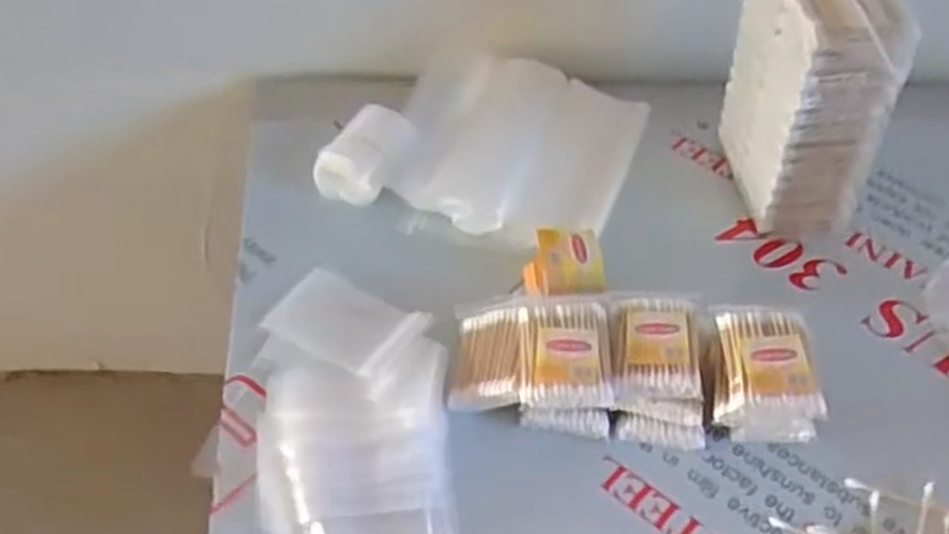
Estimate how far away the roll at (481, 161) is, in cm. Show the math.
Edges: (323, 146), (608, 219)
Real size: about 24.3 cm
Apparent size = sqrt((608 - 323)^2 + (219 - 146)^2) = 294 px
Focal length: about 970 px
Depth = focal length * real size / apparent size = 970 * 24.3 / 294 = 80.2 cm
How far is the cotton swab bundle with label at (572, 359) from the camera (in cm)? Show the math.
Edges: (566, 296), (566, 409)
Real size: about 7.2 cm
Apparent size = 409 - 296 = 113 px
Depth = focal length * real size / apparent size = 970 * 7.2 / 113 = 61.8 cm
